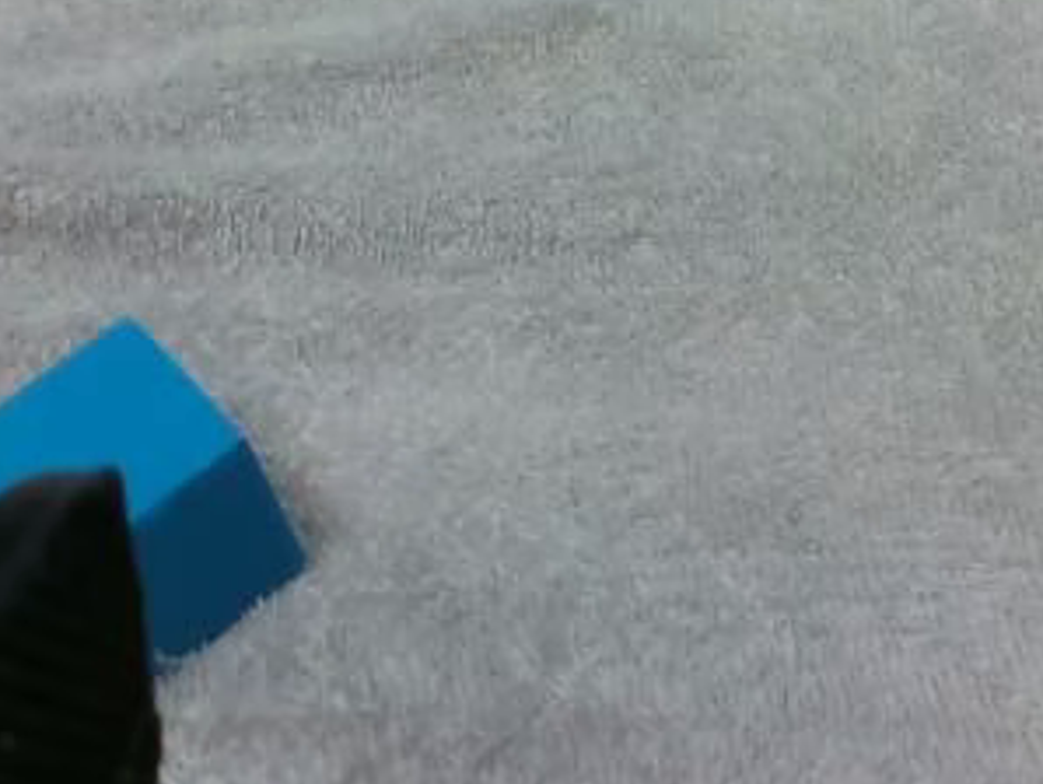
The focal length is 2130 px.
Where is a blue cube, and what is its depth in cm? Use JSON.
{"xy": [117, 404], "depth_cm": 35.4}
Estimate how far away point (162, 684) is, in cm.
35.7
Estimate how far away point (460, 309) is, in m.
0.405
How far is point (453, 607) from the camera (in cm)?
36.1
